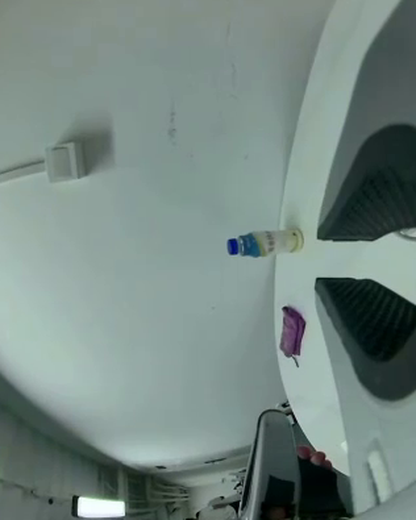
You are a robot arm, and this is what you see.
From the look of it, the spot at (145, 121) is forty-two centimetres from the camera.
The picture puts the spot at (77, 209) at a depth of forty-nine centimetres.
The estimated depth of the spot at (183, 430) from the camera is one hundred thirty-four centimetres.
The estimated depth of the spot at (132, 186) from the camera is forty-nine centimetres.
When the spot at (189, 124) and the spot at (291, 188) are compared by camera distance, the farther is the spot at (291, 188).
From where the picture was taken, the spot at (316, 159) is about forty centimetres away.
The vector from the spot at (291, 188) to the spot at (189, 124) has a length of thirty-two centimetres.
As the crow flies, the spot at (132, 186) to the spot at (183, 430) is one hundred eighty-one centimetres.
